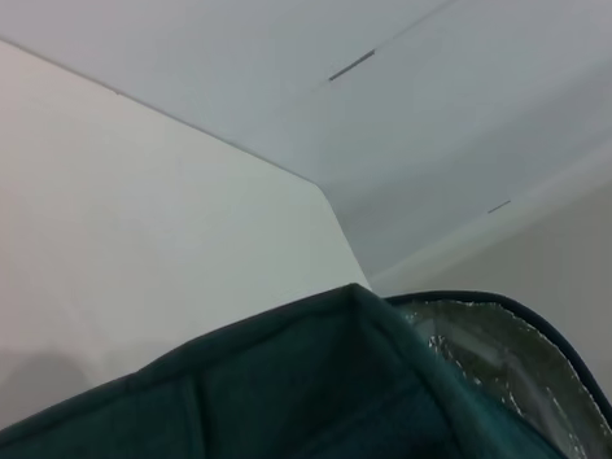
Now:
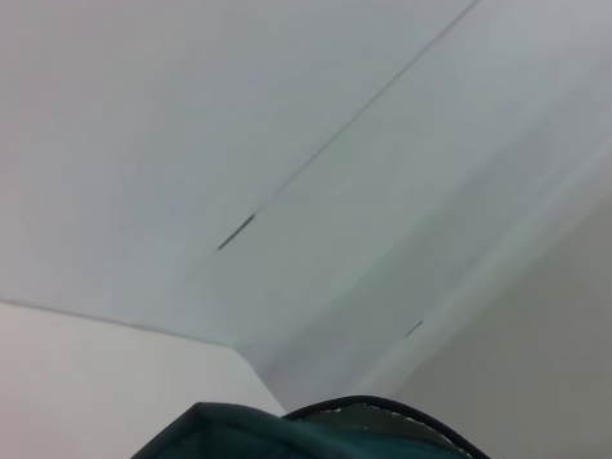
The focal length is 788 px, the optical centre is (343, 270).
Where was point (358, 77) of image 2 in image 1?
out of view
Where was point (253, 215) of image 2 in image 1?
[374, 52]
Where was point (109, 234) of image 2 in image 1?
[223, 38]
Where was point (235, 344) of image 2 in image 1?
[321, 183]
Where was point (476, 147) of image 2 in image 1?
out of view
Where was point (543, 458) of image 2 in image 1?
[593, 363]
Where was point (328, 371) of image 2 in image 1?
[403, 231]
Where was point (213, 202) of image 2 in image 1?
[336, 28]
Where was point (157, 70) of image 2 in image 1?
out of view
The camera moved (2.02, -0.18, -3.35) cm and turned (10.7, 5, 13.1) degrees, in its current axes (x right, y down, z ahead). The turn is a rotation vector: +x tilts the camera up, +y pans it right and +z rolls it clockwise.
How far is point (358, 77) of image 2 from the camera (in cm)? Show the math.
Same point in image 1: out of view, so can't triangulate
Estimated depth ≈ 60.7 cm
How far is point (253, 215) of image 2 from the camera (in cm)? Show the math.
Same point in image 1: (374, 52)
Lens distortion: small
Without the rotation = (374, 52) rotated by (-10.7, -5, -13.1) degrees = (273, 209)
Disparity in x = 273 − 253 = 20 px
Pixels from centre = 273 − 343 = -70 px
Depth = (focal length × move right − pixels from centre × move ahead) ÷ disparity = (788 × 2.02 − (-70) × (-3.35)) ÷ 20 = (1591.76 − 234.5) ÷ 20 = 1357.26 ÷ 20 = 67.9 cm
